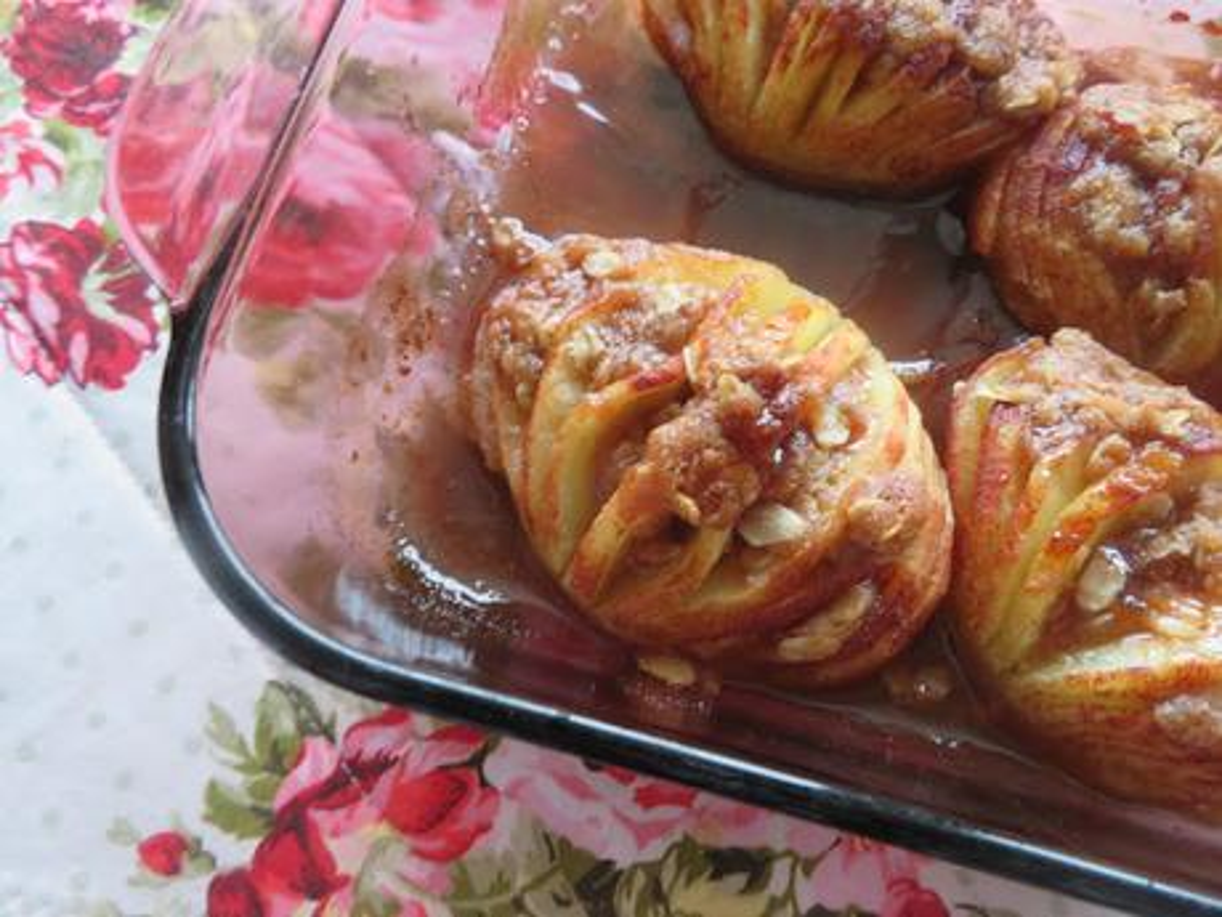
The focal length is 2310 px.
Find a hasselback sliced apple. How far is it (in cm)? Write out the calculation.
Position in the image: (707, 458)
Edge pixels: (500, 288), (915, 628)
Span in the image = √((915 − 500)² + (628 − 288)²) = 536 px
Real span ≈ 7.8 cm
Depth = focal length × real span ÷ span in the image = 2310 × 7.8 ÷ 536 = 33.6 cm
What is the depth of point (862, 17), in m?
0.36
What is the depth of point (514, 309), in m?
0.35
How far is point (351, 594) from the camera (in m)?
0.34
